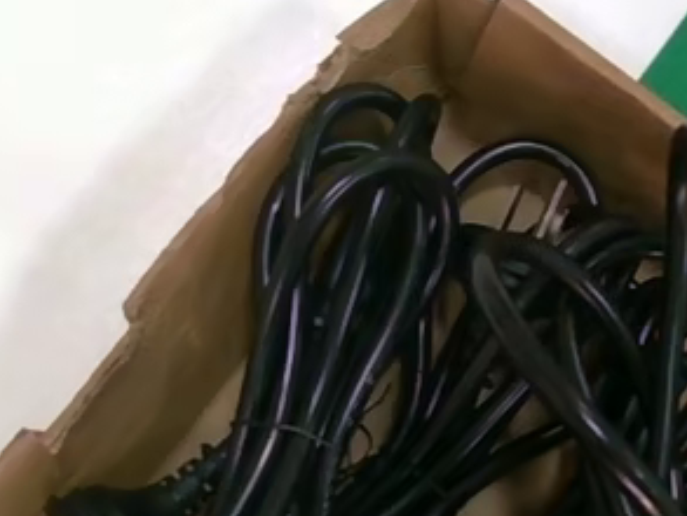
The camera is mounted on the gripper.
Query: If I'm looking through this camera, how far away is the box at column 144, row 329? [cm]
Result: 22.5
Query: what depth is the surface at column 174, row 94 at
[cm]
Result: 28.8
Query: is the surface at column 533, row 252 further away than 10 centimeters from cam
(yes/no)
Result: Yes
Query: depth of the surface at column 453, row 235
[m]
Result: 0.239
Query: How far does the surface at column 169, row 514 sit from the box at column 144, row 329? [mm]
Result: 44
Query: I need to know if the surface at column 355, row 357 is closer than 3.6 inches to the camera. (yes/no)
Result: No
